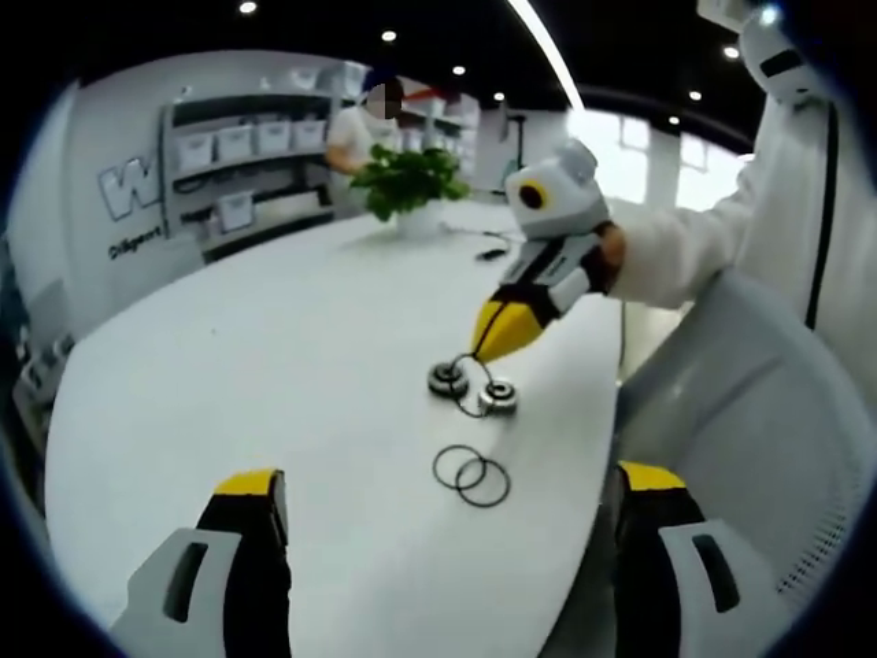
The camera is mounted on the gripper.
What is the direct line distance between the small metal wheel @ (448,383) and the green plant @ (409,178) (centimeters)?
66.3 cm
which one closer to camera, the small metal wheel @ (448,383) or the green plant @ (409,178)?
The small metal wheel
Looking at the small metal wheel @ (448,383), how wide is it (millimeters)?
40 mm
